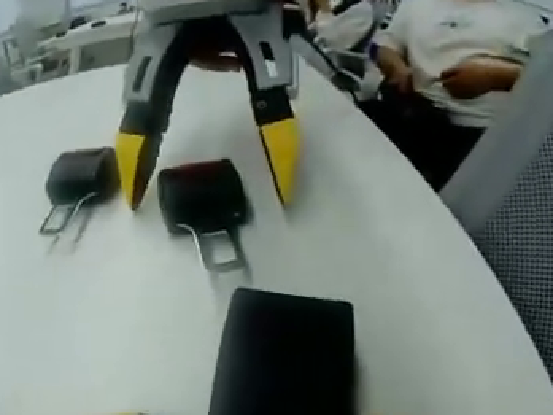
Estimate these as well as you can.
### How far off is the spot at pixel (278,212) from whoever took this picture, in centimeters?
The camera is 21.8 centimeters from the spot at pixel (278,212).

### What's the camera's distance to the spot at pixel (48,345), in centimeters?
That's 12.7 centimeters.

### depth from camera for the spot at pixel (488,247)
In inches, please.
It's about 8.6 inches away.

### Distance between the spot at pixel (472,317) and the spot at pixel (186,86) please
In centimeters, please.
Roughly 41.7 centimeters in a straight line.

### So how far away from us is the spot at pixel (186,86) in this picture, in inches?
16.8 inches or so.

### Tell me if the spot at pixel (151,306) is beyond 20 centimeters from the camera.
Nope

